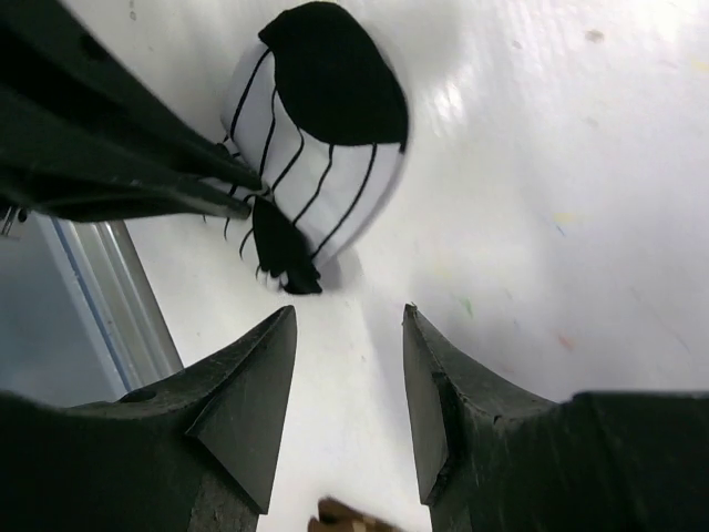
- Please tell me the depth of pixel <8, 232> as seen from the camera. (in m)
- Approx. 0.172 m.
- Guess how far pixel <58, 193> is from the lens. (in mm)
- Approx. 166 mm.
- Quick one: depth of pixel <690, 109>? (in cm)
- Approx. 12.5 cm.
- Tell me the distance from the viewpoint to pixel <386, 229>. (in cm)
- Approx. 18.8 cm.
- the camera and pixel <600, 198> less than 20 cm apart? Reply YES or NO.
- YES.
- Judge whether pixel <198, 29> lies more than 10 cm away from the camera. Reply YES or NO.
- YES.
